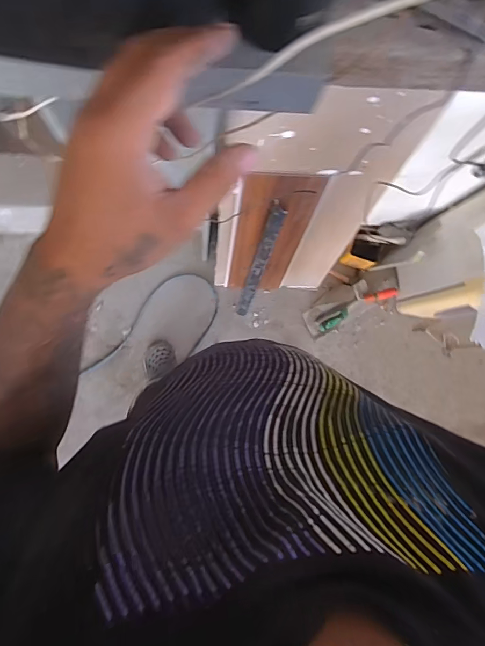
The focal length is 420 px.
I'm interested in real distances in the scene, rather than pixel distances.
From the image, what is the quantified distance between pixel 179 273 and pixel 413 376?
97.8 cm

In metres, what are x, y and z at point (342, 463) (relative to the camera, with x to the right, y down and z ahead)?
(0.068, 0.096, 0.284)

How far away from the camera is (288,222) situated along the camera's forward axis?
1.139 metres

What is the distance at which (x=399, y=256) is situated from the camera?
4.589 ft

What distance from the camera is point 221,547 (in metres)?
0.220

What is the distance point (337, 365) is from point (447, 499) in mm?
1316

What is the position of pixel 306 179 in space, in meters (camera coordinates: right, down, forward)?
(0.146, -0.325, 0.941)

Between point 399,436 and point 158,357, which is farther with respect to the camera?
point 158,357

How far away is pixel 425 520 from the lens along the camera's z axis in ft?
0.808

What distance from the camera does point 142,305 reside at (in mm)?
1521

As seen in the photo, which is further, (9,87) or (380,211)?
(380,211)

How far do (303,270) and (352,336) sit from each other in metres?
0.325

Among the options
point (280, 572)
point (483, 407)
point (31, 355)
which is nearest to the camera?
point (280, 572)

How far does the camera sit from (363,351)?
1563 millimetres

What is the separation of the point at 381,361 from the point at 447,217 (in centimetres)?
57.7

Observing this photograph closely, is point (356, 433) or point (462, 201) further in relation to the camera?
point (462, 201)

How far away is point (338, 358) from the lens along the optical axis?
1555 millimetres

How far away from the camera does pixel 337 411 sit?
0.353 m

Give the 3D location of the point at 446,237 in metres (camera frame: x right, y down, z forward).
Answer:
(0.612, -0.258, 1.245)

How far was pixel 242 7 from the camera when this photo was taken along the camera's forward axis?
0.926ft

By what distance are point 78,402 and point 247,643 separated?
1354mm

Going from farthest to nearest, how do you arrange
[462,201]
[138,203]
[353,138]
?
[462,201], [353,138], [138,203]

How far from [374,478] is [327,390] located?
129 mm
